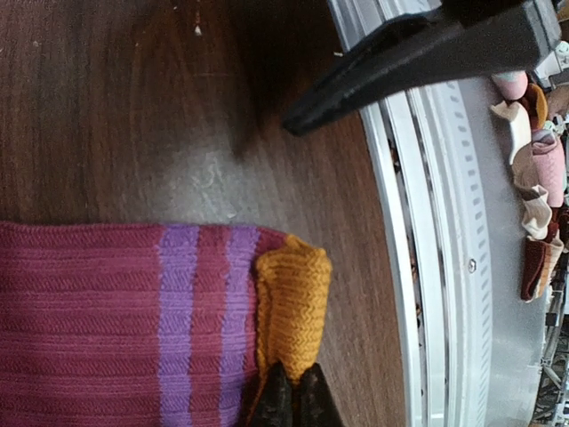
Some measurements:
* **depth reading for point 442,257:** 16 centimeters.
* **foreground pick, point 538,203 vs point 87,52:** Point 87,52.
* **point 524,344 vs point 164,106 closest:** Point 164,106.
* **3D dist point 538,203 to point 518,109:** 11 centimeters.
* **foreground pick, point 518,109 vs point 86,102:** Point 86,102.
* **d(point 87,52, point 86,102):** 2 centimeters.
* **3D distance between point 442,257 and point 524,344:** 33 centimeters.
